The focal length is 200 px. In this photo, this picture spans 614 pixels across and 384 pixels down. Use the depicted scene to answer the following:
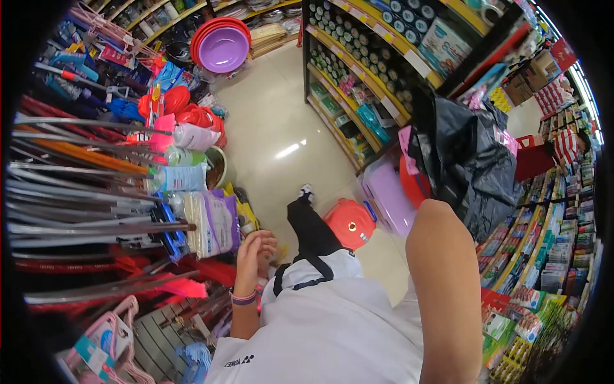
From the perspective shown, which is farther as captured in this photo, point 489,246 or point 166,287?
point 489,246

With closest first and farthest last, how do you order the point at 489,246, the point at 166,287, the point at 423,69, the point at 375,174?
the point at 423,69, the point at 166,287, the point at 375,174, the point at 489,246

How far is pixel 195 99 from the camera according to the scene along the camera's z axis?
1442 millimetres

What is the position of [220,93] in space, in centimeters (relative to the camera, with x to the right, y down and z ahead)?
(-93.7, -108.4, 176.6)

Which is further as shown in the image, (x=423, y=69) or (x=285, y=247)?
(x=285, y=247)

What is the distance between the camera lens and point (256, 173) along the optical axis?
1.559 metres

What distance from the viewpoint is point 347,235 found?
3.846 feet

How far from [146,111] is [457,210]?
58.35 inches

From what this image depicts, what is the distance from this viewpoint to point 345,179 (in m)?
1.621

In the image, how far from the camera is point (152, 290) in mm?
532

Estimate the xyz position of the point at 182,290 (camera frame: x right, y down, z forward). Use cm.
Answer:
(-50.7, 38.8, 60.3)

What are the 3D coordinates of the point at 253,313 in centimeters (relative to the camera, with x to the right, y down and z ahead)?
(-12.6, 27.8, 38.5)

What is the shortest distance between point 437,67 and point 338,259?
0.648 meters

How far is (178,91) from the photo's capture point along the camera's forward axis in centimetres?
103.8

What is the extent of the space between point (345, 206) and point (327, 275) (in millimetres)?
696

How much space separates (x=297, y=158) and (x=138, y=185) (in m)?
1.236

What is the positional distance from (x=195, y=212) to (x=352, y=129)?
3.711 feet

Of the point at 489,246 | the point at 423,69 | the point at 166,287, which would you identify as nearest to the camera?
the point at 423,69

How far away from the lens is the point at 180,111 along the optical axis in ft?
3.534

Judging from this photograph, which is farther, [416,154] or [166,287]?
[166,287]

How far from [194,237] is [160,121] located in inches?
27.51

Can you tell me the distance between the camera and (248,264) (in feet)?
1.240

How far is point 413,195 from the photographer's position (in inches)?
29.18
